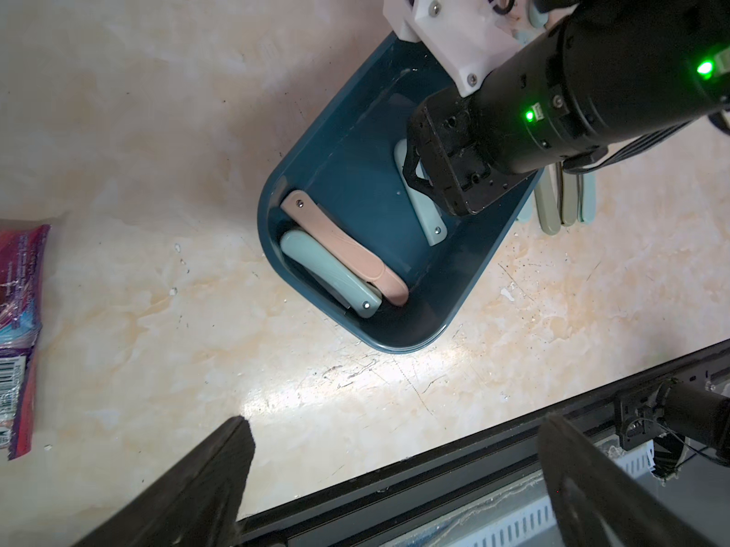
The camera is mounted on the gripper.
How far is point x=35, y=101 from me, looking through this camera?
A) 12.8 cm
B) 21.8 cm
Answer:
B
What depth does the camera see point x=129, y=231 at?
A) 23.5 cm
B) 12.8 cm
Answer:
A
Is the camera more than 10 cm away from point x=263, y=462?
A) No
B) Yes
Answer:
B
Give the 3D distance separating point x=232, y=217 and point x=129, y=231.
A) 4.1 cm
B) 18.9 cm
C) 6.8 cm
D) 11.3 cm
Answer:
C
